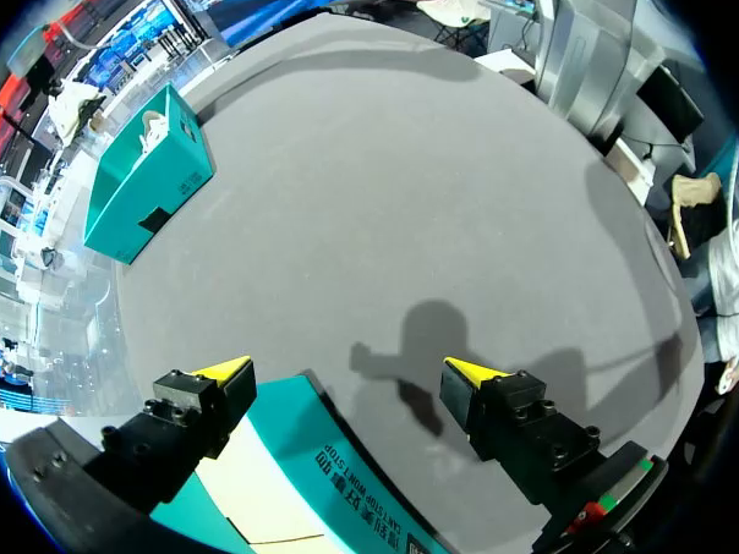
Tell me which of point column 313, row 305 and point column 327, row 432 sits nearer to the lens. point column 327, row 432
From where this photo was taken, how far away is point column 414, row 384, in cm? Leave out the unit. 26.9
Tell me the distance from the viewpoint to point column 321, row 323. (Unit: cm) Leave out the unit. 30.3
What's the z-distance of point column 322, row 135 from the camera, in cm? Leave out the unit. 38.1
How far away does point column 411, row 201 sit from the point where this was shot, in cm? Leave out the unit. 32.5
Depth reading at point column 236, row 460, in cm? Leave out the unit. 14.3
